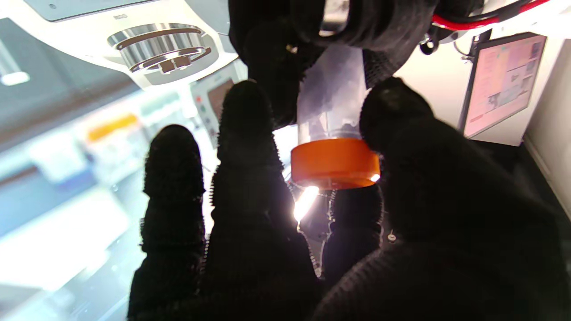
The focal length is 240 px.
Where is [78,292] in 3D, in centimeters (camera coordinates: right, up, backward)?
(-46.3, -29.5, -54.0)

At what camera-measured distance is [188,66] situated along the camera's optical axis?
764 millimetres

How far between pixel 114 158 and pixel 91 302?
34.0 cm

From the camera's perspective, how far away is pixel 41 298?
0.485 metres

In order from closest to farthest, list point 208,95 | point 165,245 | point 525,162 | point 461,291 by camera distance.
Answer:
point 461,291, point 165,245, point 208,95, point 525,162

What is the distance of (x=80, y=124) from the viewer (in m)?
0.518

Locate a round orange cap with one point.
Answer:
(334,162)

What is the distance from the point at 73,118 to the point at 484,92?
3.609ft

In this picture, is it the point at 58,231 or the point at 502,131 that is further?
the point at 502,131

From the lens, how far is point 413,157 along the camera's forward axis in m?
0.063

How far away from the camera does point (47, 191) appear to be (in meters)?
0.481

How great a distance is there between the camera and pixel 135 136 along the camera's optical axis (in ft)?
2.042

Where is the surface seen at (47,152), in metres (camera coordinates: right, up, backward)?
(-0.468, 0.017, -0.476)

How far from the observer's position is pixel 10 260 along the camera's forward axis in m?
0.442

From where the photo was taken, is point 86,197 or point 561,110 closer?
point 86,197

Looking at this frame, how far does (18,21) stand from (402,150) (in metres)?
0.664

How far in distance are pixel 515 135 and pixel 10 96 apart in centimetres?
420.7

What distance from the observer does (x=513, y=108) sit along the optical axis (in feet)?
2.897
